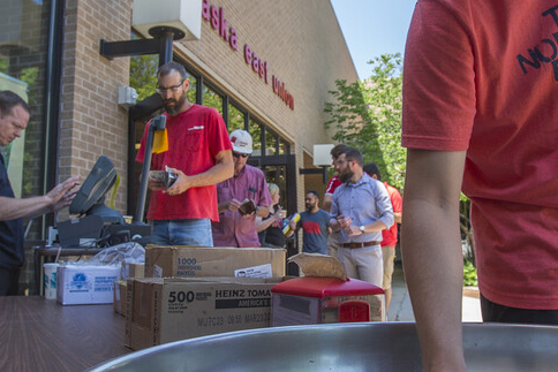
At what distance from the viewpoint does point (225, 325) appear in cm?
165

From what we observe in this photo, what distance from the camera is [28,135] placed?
4763mm

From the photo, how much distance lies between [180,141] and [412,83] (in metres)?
2.96

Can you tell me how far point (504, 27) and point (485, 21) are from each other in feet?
0.15

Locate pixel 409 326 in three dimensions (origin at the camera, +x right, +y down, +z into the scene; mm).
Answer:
(223, 237, 1013)

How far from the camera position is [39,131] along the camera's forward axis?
4849 mm

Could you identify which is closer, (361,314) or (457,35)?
(457,35)

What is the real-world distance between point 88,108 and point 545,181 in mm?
4401

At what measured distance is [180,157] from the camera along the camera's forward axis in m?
3.99

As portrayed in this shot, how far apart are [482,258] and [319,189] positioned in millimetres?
15405

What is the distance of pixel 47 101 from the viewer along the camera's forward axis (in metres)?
4.89

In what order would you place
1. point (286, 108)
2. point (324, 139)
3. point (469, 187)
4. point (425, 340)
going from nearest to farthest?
point (425, 340)
point (469, 187)
point (286, 108)
point (324, 139)

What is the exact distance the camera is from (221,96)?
29.7ft

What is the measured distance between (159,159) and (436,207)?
129 inches

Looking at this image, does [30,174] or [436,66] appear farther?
[30,174]

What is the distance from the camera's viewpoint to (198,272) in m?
2.11

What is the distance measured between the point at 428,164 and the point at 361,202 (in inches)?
207

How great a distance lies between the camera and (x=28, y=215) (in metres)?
3.04

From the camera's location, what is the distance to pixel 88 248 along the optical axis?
125 inches

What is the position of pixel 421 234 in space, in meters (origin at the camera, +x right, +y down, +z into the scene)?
(0.25, 0.08, 1.05)

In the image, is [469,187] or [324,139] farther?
[324,139]

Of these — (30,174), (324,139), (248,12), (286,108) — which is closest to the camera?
(30,174)

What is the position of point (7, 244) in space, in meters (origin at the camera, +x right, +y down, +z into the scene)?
(-1.42, 0.30, 3.18)
